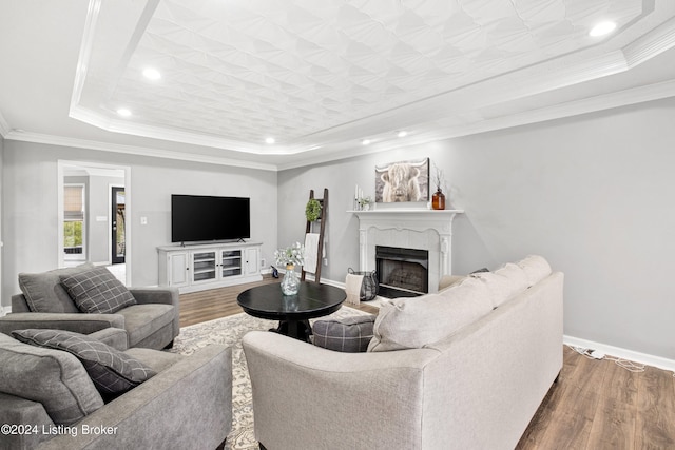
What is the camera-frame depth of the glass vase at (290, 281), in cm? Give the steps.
Opposite edges: (292, 264), (288, 296)
Actual size across the line of sight ~ 31.8 cm
Size in pixels = sqrt((292 - 288)**2 + (296 - 264)**2) = 32 px
Focal length ~ 320 px
Depth = focal length * actual size / size in pixels = 320 * 31.8 / 32 = 318.0 cm
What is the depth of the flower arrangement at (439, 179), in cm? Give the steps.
Opposite edges: (436, 162), (442, 192)
Actual size across the line of sight ~ 40.1 cm
Size in pixels = sqrt((442 - 436)**2 + (192 - 162)**2) = 31 px
Depth = focal length * actual size / size in pixels = 320 * 40.1 / 31 = 413.9 cm
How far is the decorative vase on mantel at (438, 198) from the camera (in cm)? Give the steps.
Opposite edges: (438, 187), (438, 210)
Actual size across the line of sight ~ 29.0 cm
Size in pixels = 210 - 187 = 23 px
Depth = focal length * actual size / size in pixels = 320 * 29.0 / 23 = 403.5 cm
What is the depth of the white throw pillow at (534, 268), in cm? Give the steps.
Opposite edges: (525, 276), (548, 263)
Actual size across the line of sight ~ 18.8 cm
Size in pixels = sqrt((548 - 525)**2 + (276 - 263)**2) = 26 px
Depth = focal length * actual size / size in pixels = 320 * 18.8 / 26 = 231.4 cm
